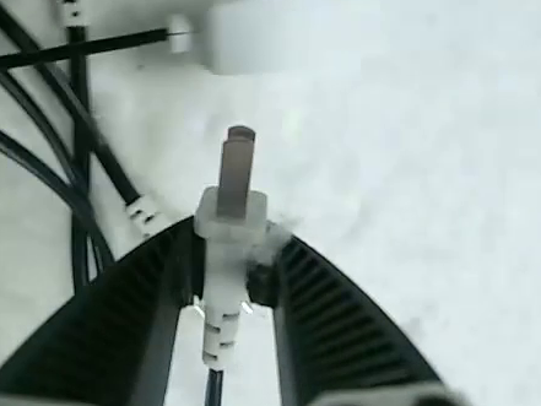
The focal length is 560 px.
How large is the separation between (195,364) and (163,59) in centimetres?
10.6

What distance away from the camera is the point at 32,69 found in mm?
159

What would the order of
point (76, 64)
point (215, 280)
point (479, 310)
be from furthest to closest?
point (479, 310)
point (76, 64)
point (215, 280)

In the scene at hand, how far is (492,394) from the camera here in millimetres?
221

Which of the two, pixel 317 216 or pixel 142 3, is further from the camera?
pixel 317 216

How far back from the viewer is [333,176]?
185mm

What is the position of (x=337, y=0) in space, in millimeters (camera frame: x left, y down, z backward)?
(-18, -54, -148)

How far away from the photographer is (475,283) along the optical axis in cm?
20.5

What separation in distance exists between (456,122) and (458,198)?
2.6 centimetres

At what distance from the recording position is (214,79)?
16.9cm

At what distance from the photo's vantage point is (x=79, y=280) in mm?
180

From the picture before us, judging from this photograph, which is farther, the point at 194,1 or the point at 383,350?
the point at 194,1

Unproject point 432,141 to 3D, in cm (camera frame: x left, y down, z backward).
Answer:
(-5.3, -2.0, -18.6)

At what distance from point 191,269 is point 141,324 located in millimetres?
30

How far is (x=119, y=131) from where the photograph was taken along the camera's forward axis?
169 mm

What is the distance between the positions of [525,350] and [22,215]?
0.184 meters

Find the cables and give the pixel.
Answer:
[80, 205]

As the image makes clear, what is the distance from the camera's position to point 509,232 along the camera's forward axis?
0.201 meters
